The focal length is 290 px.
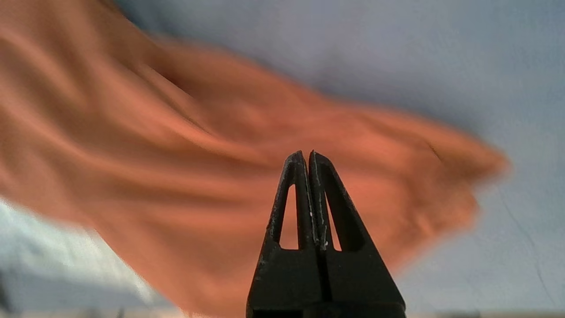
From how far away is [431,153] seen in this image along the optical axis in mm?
253

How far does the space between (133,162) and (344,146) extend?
0.188 meters

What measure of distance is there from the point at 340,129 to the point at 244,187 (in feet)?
0.322

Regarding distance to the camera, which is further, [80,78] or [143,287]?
[143,287]

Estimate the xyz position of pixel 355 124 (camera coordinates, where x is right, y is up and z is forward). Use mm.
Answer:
(62, 31, 244)

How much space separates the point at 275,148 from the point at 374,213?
0.116 meters

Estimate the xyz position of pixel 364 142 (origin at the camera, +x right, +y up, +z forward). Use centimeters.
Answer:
(7.2, 1.5, 25.3)

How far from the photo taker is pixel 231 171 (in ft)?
0.825

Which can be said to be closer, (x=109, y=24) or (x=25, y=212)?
(x=109, y=24)

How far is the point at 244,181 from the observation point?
9.94 inches

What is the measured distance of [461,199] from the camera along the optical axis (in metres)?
0.262

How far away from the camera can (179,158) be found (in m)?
0.251

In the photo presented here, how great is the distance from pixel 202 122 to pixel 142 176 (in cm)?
7.5

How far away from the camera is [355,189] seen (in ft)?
0.862

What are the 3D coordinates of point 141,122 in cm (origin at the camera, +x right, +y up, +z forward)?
(-12.0, 3.2, 24.0)

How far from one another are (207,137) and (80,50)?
11.7 cm

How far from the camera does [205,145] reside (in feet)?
0.806

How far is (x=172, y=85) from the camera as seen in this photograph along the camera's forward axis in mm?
235

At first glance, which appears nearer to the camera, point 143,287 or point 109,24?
point 109,24

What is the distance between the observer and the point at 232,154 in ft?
0.813

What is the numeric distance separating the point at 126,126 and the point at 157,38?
0.261 ft
